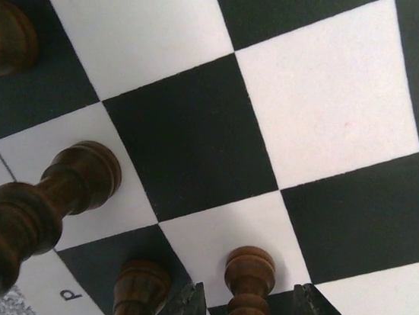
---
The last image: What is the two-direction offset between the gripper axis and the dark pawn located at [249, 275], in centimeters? Right: 0.0 centimetres, up: 0.6 centimetres
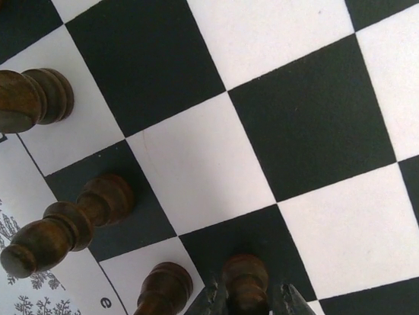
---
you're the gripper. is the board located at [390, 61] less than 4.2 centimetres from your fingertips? No
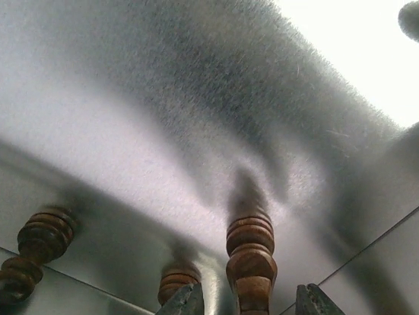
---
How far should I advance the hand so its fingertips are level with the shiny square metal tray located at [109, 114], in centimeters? 2.4 centimetres
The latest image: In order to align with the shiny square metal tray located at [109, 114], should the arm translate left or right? Left
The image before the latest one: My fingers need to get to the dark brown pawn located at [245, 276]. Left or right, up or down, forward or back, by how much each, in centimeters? Left: 0.1 centimetres, up: 0.3 centimetres, forward: 0.7 centimetres
